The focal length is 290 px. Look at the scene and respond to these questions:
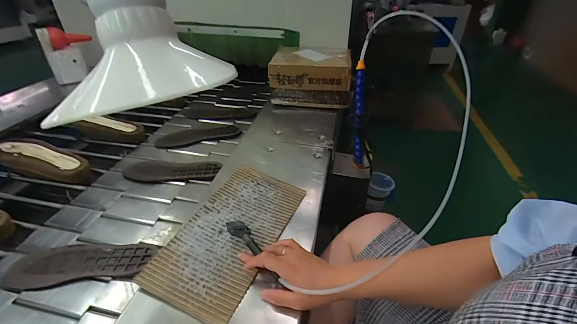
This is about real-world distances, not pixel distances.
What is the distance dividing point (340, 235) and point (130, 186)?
1.657ft

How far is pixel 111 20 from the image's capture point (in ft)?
0.915

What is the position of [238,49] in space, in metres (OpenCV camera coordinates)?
(-0.196, -0.442, 1.145)

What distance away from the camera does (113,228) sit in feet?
1.970

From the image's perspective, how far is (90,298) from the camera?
0.479 meters

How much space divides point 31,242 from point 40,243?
19mm

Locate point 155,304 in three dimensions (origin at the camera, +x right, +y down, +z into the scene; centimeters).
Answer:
(-19.1, 20.6, 42.5)

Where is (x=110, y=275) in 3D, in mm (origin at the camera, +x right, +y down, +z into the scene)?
(-305, 195, 504)

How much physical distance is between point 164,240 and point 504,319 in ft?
1.768

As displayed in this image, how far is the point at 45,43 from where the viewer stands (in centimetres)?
107.7

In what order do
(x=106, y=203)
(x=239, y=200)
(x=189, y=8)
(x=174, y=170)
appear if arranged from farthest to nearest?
(x=189, y=8) → (x=174, y=170) → (x=106, y=203) → (x=239, y=200)

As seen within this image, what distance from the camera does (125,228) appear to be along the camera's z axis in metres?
0.601

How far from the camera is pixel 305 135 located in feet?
2.713

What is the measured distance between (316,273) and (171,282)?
0.218 m

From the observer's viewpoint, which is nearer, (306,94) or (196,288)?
(196,288)

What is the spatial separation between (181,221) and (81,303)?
8.17 inches

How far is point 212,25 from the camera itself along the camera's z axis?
1102 mm

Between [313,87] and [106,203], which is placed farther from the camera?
[313,87]

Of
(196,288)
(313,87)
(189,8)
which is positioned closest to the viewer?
(196,288)

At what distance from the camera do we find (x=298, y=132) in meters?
0.840

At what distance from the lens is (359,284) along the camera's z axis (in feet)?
1.302

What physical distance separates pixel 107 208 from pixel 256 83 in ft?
2.713

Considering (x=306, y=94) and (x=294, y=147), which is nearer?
(x=294, y=147)
